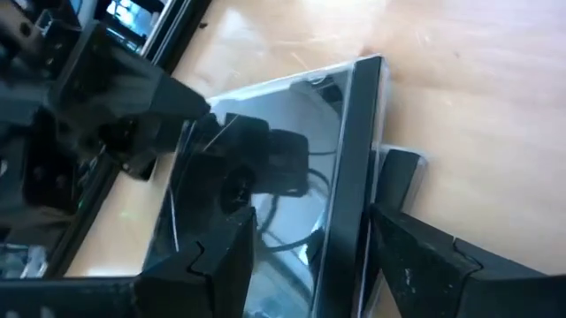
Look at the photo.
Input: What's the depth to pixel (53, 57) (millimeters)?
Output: That's 161 millimeters.
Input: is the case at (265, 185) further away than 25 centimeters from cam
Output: Nope.
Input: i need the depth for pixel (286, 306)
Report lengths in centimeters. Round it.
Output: Close to 13 centimeters.
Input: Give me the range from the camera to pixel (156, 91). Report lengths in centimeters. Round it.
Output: Pixel (156, 91) sits about 17 centimeters away.
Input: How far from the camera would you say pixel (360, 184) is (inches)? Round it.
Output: Approximately 5 inches.
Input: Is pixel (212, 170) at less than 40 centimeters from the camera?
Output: Yep.
